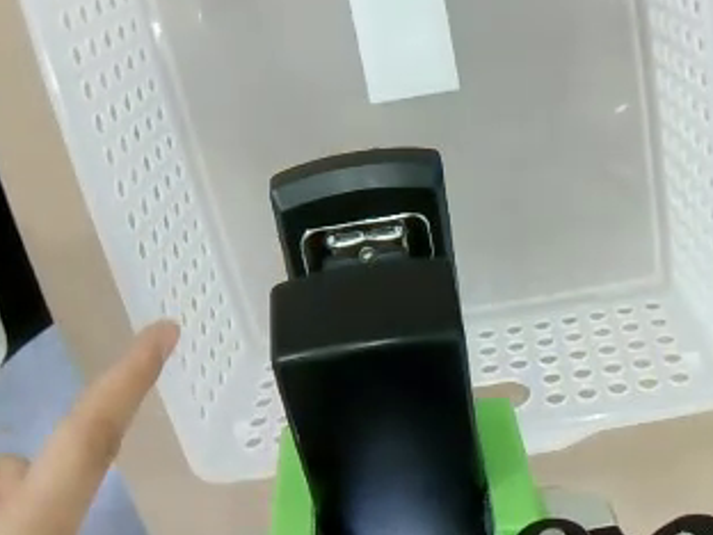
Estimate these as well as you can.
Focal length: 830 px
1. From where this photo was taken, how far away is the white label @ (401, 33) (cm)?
Looks like 29.7 cm.
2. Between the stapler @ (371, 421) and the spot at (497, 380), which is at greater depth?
The farther one is the spot at (497, 380).
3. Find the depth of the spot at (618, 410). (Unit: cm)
The spot at (618, 410) sits about 28.3 cm away.
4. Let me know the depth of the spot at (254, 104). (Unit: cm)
Its depth is about 30.9 cm.
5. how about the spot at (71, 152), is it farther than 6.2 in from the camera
Yes.
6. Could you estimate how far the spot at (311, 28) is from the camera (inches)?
Depth: 11.7 in.
